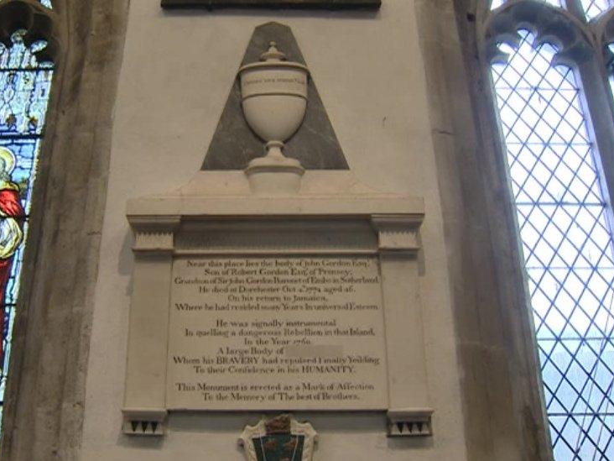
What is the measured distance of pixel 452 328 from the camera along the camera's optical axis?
4407 mm

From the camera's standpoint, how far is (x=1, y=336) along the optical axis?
4786 millimetres

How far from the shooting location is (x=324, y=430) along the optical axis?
411 cm

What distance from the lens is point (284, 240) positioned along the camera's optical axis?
439cm

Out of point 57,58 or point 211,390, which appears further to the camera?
point 57,58

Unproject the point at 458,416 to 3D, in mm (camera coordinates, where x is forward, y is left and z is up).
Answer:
(4223, -759, -934)

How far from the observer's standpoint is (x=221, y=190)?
181 inches

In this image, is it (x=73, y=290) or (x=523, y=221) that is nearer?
(x=73, y=290)

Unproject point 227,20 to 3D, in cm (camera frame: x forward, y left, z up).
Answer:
(526, 50, 133)

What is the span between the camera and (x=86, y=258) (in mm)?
4492

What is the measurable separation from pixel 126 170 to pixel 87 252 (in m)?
0.54

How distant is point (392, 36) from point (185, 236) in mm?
1917

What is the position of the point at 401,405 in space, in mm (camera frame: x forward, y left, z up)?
(4092, -459, -855)

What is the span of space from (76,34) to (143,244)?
1.84 metres

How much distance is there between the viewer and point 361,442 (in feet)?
13.4

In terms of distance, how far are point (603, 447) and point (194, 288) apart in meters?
2.45

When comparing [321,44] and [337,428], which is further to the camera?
[321,44]

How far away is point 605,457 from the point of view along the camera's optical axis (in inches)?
185

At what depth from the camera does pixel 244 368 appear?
4.11 metres

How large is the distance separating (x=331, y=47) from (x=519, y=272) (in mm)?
1773

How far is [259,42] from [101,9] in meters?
1.06
